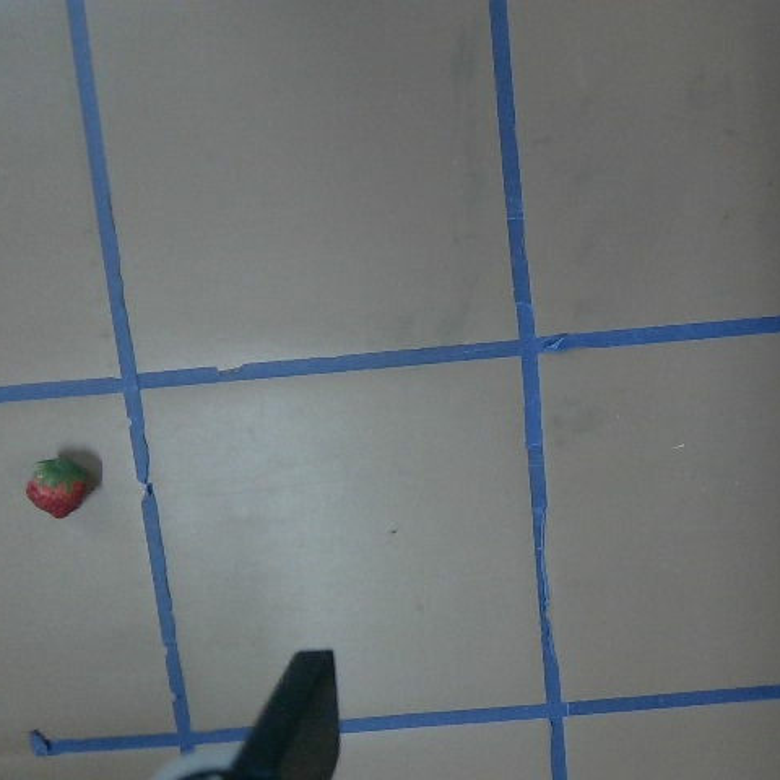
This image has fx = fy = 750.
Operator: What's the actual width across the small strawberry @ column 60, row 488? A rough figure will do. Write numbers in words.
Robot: three centimetres
